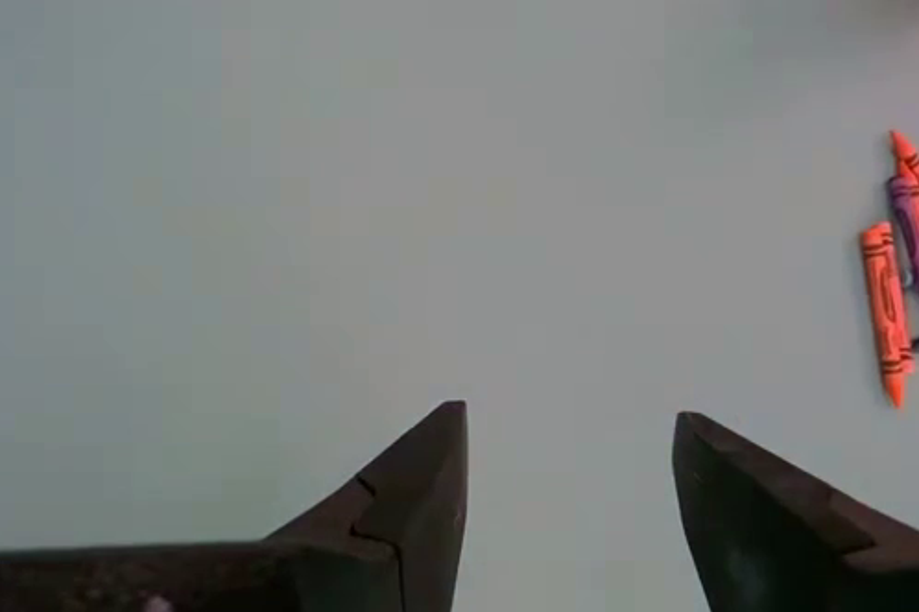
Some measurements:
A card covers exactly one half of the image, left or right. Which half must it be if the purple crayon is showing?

left

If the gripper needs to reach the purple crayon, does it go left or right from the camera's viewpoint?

right

